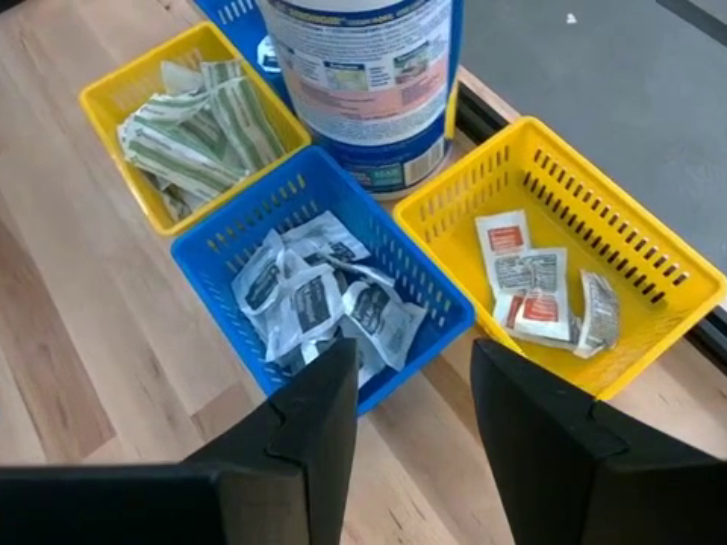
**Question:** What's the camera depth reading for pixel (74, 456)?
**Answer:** Approximately 30.9 centimeters.

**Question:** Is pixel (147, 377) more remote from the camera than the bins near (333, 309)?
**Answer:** Yes.

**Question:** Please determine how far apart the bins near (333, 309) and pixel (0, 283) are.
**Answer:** Close to 27.2 centimeters.

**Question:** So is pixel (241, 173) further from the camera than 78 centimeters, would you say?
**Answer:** No.

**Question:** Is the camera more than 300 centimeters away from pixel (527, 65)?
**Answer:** No.

